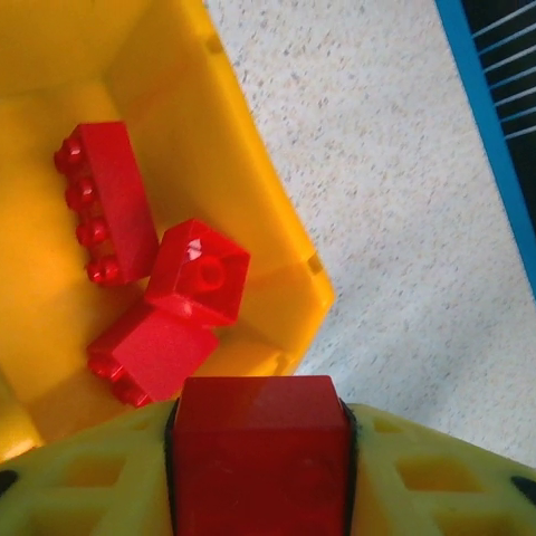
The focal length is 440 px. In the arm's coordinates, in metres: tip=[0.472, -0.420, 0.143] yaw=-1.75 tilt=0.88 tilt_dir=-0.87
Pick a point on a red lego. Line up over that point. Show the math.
Red lego: pixel (258, 469)
Where the gripper would land: (261, 427)
Offset right in the picture ≈ -0.008 m
Offset up in the picture ≈ -0.006 m
Picture right, in the arm's axes = (cos(yaw), sin(yaw)) = (cos(-1.75), sin(-1.75)) = (-0.178, -0.984)
Picture up, in the arm's axes = (-sin(yaw), cos(yaw)) = (0.984, -0.178)
Move = offset right * picture right + offset up * picture up = -0.008 * (-0.178, -0.984) + (-0.006) * (0.984, -0.178) = (-0.004, 0.009) m
Target = tip + move = (0.472, -0.420) + (-0.004, 0.009) = (0.468, -0.411) m
Length of the move = sqrt((-0.004)^2 + 0.009^2) = 0.010 m
Lined up already (within 0.02 m)? 0.010 < 0.02, so yes
